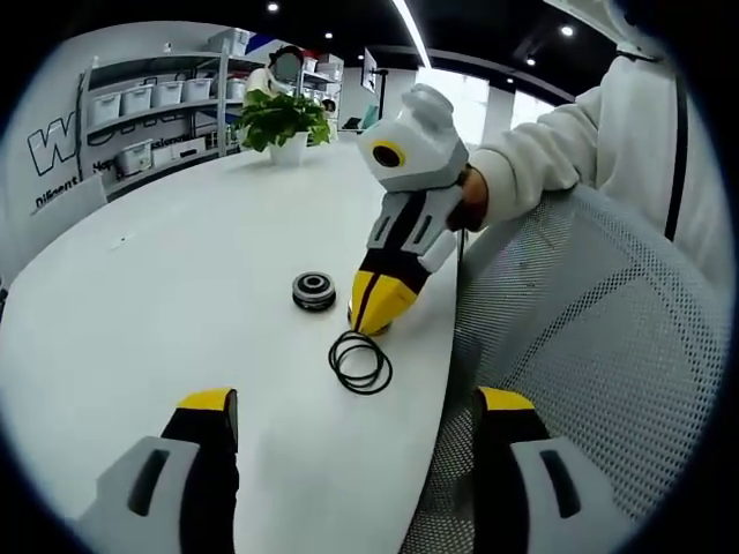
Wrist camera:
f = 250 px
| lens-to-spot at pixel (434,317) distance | 24.0 centimetres |
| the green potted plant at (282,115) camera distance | 65.3 centimetres |
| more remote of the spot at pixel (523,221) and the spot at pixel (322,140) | the spot at pixel (322,140) |
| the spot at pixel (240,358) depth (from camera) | 17.8 centimetres |
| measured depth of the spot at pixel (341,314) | 23.2 centimetres |
